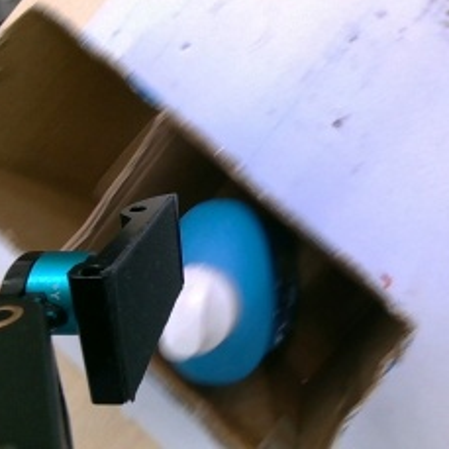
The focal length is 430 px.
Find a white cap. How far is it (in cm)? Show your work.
Pixel: (204, 312)
Edges: (188, 358), (218, 270)
Span in pixels = sqrt((218 - 188)^2 + (358 - 270)^2) = 93 px
Real span ≈ 3.4 cm
Depth = focal length * real span / span in pixels = 430 * 3.4 / 93 = 15.7 cm
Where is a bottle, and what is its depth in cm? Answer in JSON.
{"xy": [228, 324], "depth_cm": 16.2}
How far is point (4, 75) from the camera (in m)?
0.231
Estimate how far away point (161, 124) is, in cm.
20.8
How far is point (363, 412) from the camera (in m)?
0.336
